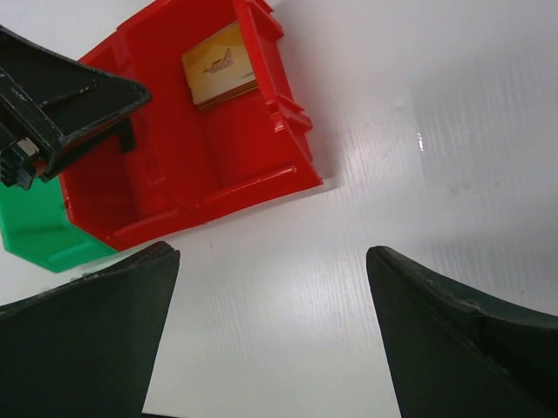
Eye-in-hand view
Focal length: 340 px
In image terms, the vertical direction the gold card must move to reach the green bin at (39, 234) is down.
For the gold card to get to the green bin at (39, 234), it must be dragged across the image to the left.
